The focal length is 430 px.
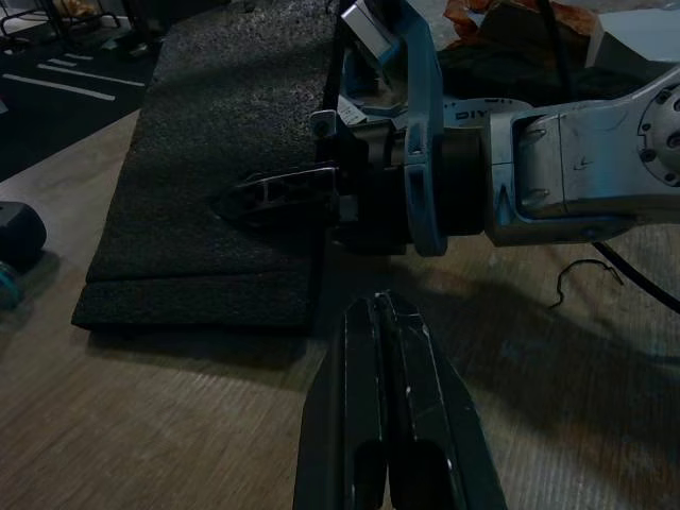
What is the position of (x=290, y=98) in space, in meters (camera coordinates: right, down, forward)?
(-0.030, -0.086, 0.240)

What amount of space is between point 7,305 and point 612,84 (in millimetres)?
424

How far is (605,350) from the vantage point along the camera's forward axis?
0.649 feet

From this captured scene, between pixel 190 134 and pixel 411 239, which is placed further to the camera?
pixel 190 134

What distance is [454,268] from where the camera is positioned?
0.24 m

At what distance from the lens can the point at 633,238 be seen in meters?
0.25

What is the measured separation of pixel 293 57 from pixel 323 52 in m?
0.02

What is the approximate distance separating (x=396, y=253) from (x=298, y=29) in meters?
0.15

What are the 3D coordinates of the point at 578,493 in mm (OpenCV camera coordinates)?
(84, 86, 156)

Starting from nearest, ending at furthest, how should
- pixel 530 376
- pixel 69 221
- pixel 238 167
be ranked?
pixel 530 376, pixel 238 167, pixel 69 221

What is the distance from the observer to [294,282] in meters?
0.20

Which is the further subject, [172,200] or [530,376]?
[172,200]

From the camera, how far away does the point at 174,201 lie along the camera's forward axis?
9.67 inches

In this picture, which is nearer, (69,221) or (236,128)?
(236,128)

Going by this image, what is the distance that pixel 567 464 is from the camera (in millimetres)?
163

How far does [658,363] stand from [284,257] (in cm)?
17.5

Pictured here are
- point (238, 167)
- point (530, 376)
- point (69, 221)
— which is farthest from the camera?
point (69, 221)

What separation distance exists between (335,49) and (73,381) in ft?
0.73

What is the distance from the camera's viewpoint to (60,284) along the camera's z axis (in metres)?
0.27

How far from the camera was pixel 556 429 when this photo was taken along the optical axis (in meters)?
0.17

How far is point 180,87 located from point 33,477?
228 millimetres

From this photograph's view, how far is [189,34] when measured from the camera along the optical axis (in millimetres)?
304

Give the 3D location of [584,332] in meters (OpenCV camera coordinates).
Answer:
(0.114, 0.037, 0.206)
